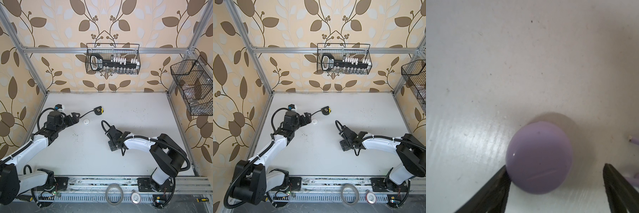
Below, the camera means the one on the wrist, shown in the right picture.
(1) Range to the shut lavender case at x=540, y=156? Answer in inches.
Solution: approx. 3.3 inches
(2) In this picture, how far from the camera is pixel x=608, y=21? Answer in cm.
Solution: approx. 8.7 centimetres
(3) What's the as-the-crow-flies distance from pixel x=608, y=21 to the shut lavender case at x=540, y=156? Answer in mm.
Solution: approx. 114 millimetres
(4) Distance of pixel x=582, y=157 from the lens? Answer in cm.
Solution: approx. 10.0 centimetres
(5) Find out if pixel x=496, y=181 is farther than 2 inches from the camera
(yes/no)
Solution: yes
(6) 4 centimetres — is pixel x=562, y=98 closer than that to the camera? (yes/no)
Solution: no
